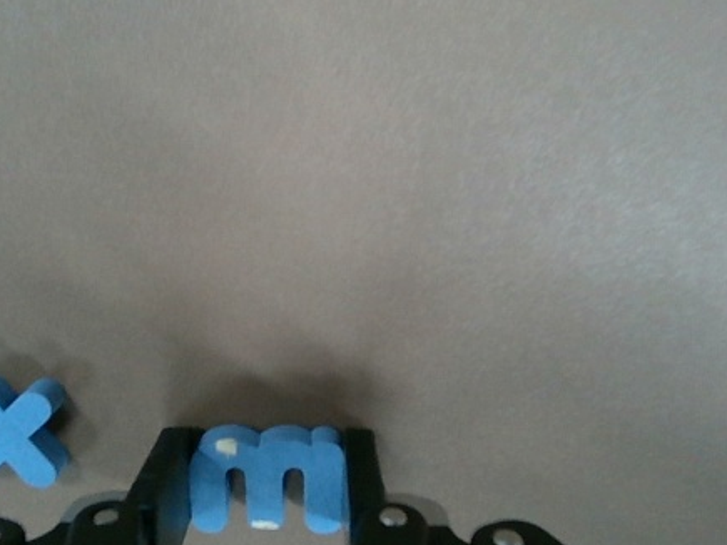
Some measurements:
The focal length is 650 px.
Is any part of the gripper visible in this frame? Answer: Yes, its black fingers show along the bottom edge.
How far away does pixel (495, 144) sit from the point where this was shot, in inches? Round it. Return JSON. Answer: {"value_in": 6}
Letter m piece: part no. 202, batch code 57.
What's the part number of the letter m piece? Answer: The letter m piece is part no. 202.
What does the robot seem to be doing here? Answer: It looks like it's picking up or placing a foam-like letter m with the gripper.
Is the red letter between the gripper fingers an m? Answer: It's an m, but it's blue rather than red.
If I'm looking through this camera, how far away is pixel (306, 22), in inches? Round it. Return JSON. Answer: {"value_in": 5}
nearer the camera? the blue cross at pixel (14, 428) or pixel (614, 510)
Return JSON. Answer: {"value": "blue cross at pixel (14, 428)"}
